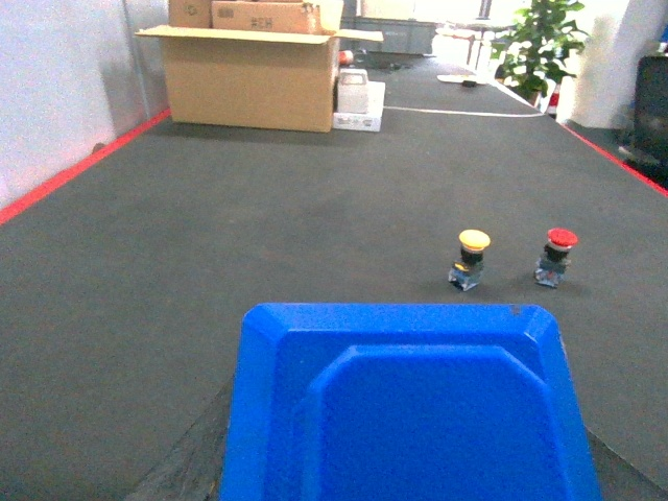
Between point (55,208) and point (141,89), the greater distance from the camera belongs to point (141,89).
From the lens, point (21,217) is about 71.9 centimetres away.
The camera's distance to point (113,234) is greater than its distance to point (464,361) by 62.2 centimetres.
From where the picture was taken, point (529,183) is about 96.4 centimetres away.
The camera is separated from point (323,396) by 6.0 centimetres.
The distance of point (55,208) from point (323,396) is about 87.4 centimetres.
